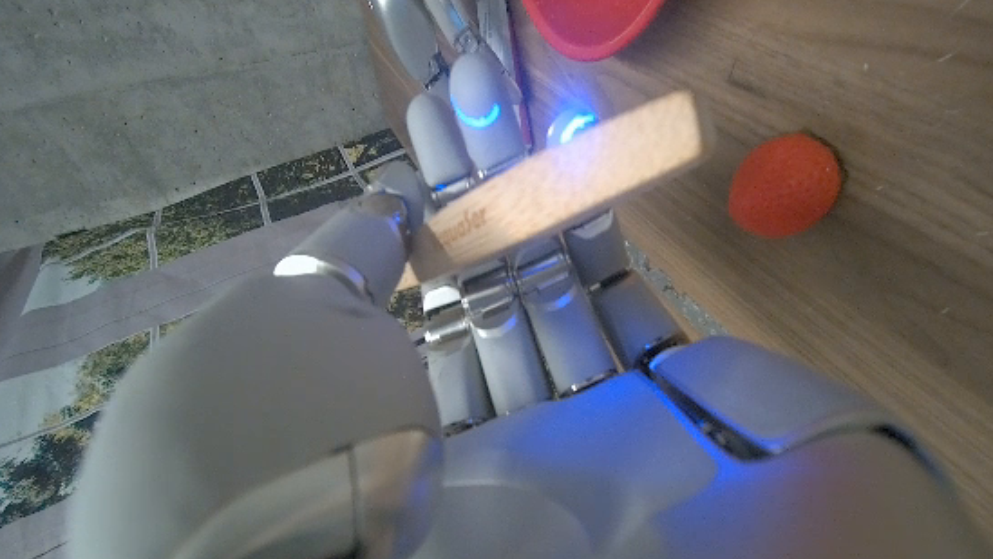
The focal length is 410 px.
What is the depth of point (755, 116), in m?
0.207
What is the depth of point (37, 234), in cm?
81.3
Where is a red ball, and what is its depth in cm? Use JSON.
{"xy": [785, 183], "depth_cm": 17.2}
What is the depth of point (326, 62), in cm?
88.0
